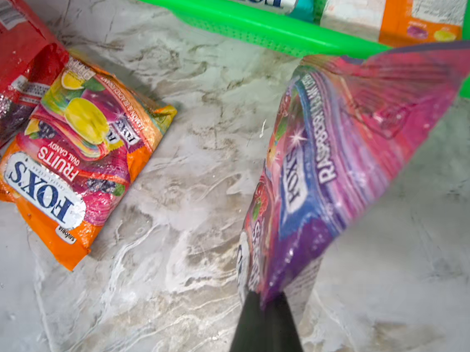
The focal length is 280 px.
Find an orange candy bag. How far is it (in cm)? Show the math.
Location: (71, 165)
Edge pixels: (26, 127), (125, 190)
Apparent size = √((125 - 26)² + (190 - 127)²) = 117 px
True size ≈ 11.8 cm
Depth = focal length · true size / apparent size = 280 · 11.8 / 117 = 28.2 cm
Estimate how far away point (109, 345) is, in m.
0.25
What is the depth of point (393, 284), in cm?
24.0
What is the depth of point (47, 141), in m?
0.27
